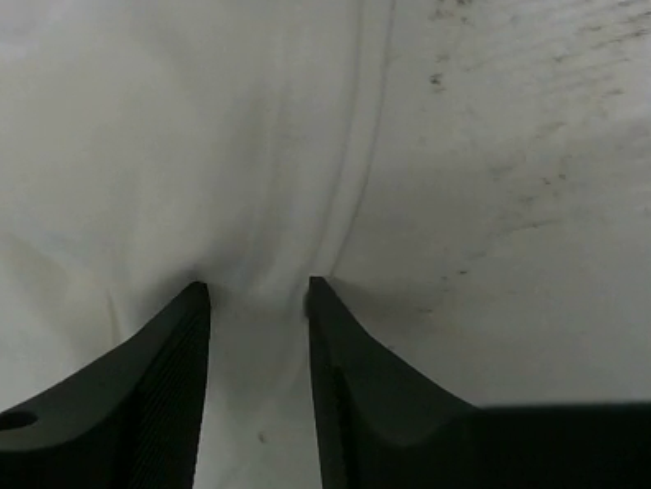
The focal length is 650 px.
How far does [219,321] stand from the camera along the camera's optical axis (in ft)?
0.536

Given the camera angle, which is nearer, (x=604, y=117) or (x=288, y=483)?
(x=604, y=117)

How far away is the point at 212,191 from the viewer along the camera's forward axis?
15.1cm

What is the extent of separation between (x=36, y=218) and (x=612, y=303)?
13.6 centimetres

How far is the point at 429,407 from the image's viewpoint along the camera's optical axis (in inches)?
3.13

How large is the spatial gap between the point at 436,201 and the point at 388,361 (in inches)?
1.94

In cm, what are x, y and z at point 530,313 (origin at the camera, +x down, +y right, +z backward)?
(1.4, 4.1, -13.5)

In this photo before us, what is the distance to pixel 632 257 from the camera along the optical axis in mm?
125

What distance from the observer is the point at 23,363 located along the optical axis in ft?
0.573

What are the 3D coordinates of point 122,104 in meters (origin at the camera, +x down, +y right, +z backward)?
(-0.034, -0.050, -0.153)

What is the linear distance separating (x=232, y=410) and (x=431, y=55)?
0.332 ft

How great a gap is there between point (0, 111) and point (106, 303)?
0.190 feet

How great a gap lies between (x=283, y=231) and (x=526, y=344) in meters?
0.058

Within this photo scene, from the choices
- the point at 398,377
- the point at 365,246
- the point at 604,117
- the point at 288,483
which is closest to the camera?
the point at 398,377

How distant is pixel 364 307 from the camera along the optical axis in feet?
0.488

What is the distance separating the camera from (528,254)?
13.2 cm

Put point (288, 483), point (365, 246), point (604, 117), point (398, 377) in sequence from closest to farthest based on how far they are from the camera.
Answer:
point (398, 377)
point (604, 117)
point (365, 246)
point (288, 483)

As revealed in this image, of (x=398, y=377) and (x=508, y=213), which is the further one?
(x=508, y=213)

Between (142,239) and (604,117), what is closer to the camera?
(604,117)

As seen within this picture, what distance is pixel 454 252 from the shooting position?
13.8 cm

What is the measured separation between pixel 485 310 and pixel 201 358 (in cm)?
6.0

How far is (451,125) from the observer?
0.434 ft

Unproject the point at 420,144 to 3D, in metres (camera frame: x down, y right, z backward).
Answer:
(-0.021, 0.020, -0.136)
